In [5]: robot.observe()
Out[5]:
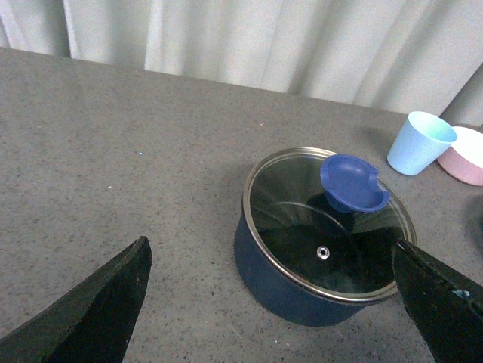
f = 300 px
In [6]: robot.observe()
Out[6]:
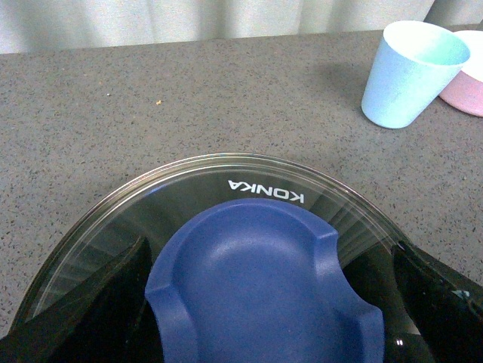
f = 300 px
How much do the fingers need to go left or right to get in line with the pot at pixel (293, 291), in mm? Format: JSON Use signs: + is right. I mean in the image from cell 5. {"right_mm": 33}
